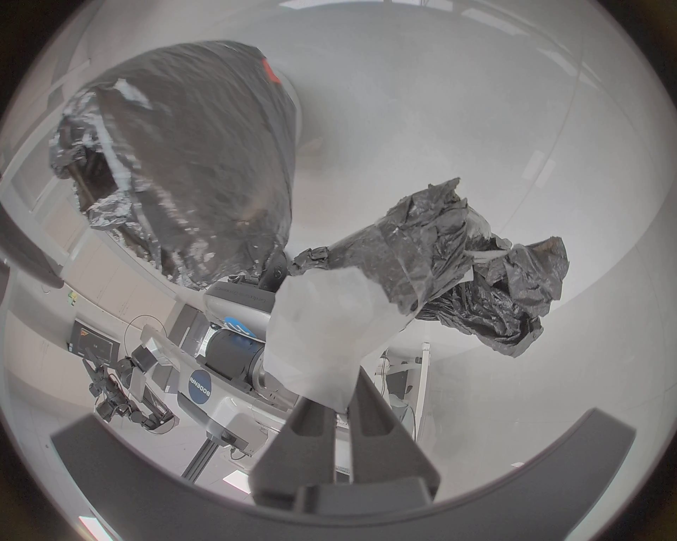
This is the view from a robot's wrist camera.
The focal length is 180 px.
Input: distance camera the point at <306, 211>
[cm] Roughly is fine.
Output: 39 centimetres.
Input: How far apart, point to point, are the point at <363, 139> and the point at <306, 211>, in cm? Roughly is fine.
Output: 20 centimetres.
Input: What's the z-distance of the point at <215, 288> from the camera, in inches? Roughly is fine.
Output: 17 inches.
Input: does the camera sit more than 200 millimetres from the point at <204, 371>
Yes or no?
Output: Yes.
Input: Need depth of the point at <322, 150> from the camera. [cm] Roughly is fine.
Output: 27 centimetres.
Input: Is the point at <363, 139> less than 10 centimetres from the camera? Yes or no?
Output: No.
